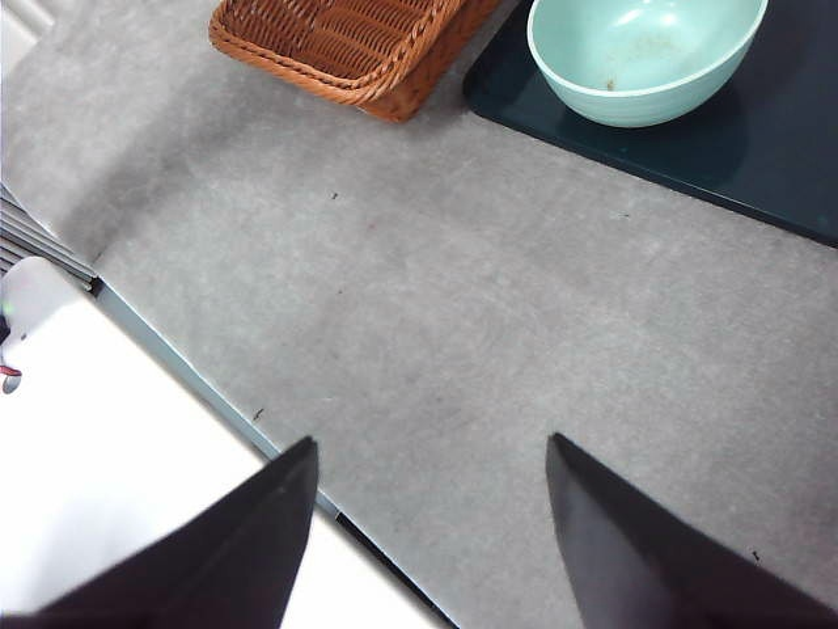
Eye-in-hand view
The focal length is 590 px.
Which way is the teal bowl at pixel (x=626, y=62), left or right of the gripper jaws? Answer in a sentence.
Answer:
For the teal bowl, it's right.
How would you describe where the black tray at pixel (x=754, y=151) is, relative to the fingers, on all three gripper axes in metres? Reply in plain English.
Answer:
Estimate: 0.174 meters to the right, 0.038 meters up and 0.223 meters forward.
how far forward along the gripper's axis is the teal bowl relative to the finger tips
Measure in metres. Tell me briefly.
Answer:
Around 0.292 meters to go.
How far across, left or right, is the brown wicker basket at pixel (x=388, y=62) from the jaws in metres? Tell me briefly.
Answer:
Maybe 0.025 meters to the left.
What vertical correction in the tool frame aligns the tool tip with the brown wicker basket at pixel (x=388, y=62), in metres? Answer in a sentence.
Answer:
The up/down offset of the brown wicker basket at pixel (x=388, y=62) from the tool axis, in the end effector's frame, is 0.084 meters up.
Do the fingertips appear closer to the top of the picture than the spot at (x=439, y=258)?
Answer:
No.
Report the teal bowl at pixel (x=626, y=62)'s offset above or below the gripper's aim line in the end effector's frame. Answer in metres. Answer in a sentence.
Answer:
For the arm to point straight at the teal bowl at pixel (x=626, y=62), its up/down shift in the end effector's frame is 0.084 meters up.
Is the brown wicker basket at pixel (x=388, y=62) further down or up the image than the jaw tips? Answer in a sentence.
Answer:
In the image, the brown wicker basket at pixel (x=388, y=62) appears further up.
